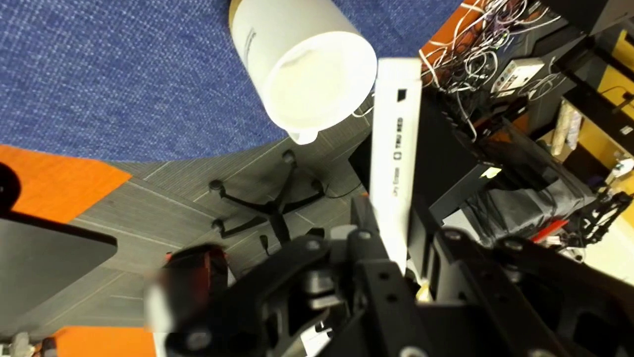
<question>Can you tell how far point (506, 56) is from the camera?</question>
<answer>around 1799 millimeters</answer>
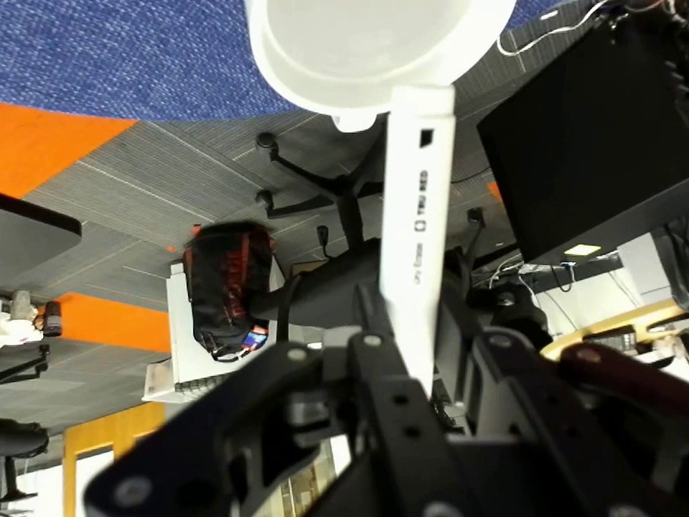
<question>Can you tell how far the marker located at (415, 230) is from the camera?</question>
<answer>around 147 millimeters</answer>
